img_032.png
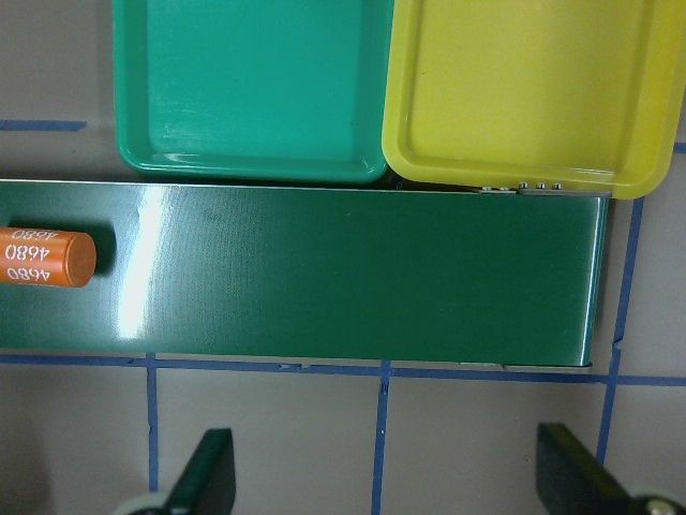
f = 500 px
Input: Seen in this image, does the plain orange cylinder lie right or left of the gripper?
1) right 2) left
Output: 2
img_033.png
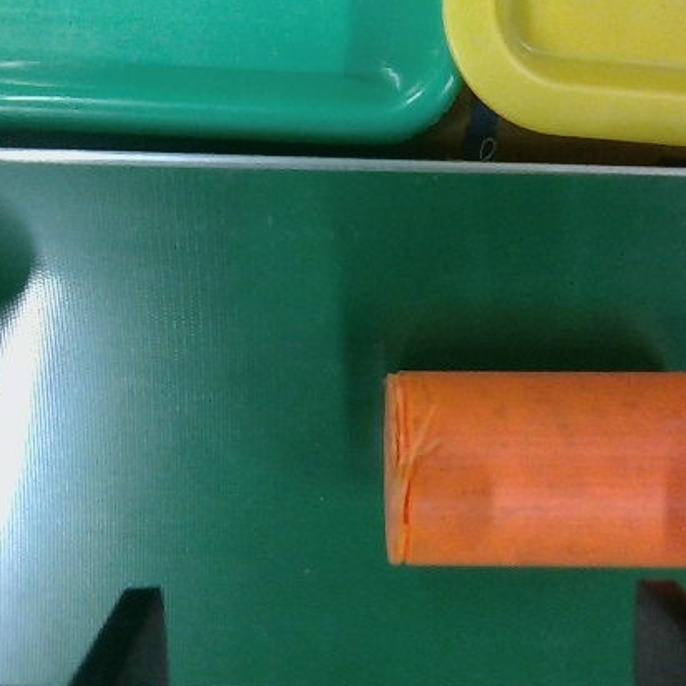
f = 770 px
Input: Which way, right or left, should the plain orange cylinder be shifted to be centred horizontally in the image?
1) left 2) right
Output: 1
